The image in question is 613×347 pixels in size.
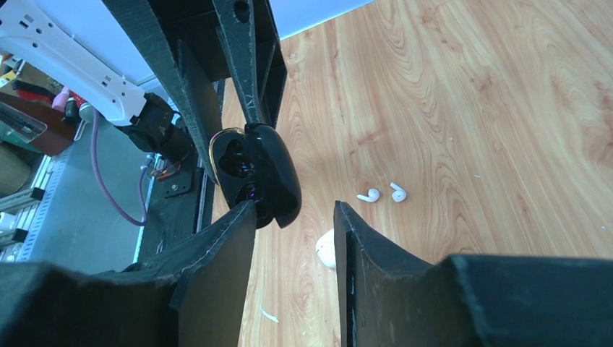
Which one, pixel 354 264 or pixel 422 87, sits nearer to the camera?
pixel 354 264

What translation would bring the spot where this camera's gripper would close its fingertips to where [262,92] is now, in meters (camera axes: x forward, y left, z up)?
(0.015, 0.016, 0.060)

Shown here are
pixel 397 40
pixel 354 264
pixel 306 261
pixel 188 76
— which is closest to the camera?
pixel 354 264

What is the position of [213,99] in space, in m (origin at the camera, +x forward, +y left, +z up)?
(0.191, 0.055, 0.045)

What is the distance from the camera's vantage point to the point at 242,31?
145mm

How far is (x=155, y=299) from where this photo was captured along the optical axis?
5.1 centimetres

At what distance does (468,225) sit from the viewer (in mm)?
367

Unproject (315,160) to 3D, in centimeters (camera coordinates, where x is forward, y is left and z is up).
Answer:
(50.1, -1.9, 1.8)

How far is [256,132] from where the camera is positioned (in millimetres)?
139

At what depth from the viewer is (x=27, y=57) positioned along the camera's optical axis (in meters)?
0.39

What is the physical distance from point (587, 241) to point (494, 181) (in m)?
0.10

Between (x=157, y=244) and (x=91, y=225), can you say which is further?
(x=91, y=225)

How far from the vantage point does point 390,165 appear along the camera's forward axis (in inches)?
17.45

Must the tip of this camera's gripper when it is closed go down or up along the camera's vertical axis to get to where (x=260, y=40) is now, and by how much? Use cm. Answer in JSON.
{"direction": "up", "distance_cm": 9.4}

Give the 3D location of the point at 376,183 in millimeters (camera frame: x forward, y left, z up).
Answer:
(440, -103, -17)

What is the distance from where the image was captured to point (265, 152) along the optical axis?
0.448ft

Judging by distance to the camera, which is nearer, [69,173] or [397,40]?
[397,40]

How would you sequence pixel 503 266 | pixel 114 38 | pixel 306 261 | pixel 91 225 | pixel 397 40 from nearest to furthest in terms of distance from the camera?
pixel 503 266
pixel 306 261
pixel 397 40
pixel 91 225
pixel 114 38

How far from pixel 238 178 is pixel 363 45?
1.674 feet

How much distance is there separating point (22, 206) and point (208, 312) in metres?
1.02

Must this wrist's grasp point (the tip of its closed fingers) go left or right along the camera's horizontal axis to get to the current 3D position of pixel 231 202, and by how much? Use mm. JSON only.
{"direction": "left", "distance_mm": 30}

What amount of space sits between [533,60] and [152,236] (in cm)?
67.0

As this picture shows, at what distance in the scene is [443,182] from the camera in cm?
40.2

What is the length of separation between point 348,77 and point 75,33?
64.5 centimetres

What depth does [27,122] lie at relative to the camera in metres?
0.80

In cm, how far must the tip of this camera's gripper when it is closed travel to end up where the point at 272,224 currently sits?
33.7

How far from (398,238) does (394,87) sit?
0.820ft
